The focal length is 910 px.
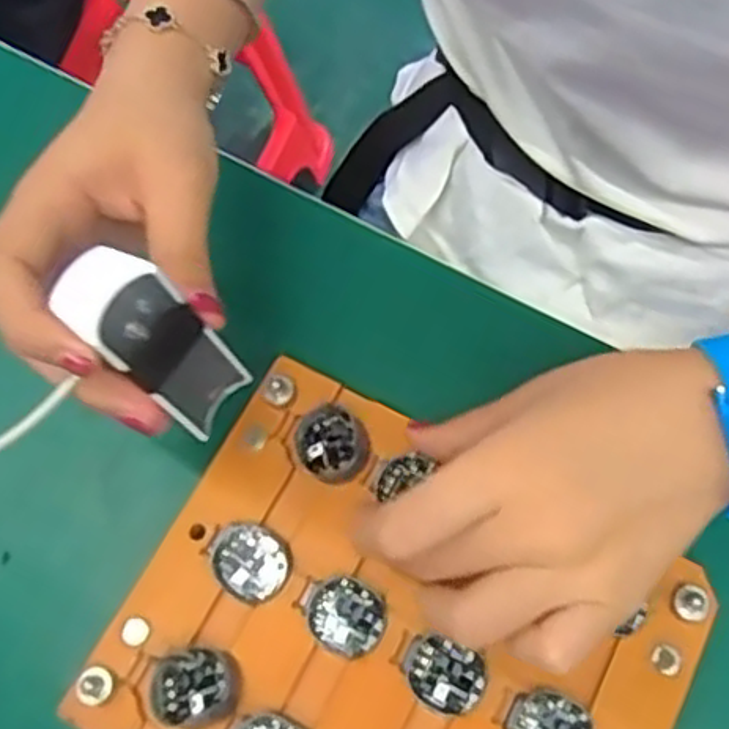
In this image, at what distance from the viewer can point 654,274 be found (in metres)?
0.373

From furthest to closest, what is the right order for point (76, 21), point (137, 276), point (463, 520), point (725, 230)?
point (76, 21) > point (725, 230) > point (463, 520) > point (137, 276)

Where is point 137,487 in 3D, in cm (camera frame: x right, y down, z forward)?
(-8.9, 4.8, 37.4)

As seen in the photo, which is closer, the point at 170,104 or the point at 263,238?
the point at 170,104

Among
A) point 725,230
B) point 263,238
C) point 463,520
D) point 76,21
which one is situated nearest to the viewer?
point 463,520

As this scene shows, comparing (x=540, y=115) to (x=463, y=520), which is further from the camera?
(x=540, y=115)

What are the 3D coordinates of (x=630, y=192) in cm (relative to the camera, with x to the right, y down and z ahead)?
(10.3, -6.7, 34.0)

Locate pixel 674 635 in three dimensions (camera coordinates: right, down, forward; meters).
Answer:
(0.110, 0.094, 0.322)

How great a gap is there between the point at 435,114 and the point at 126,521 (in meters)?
0.235

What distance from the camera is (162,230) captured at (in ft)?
0.977

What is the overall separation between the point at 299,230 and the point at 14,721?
215mm

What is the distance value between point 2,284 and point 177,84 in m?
0.103

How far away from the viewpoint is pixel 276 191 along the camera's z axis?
39.7 centimetres

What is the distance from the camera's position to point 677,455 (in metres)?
0.272

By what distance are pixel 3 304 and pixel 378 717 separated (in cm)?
18.4

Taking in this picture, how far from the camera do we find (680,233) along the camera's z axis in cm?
35.7

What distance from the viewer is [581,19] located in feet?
0.814

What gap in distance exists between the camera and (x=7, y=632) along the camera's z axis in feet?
1.177

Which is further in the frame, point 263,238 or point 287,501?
point 263,238

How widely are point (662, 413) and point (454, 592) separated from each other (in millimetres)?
85

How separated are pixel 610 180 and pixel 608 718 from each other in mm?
193

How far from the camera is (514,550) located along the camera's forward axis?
276 millimetres

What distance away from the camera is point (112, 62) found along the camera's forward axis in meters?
0.328
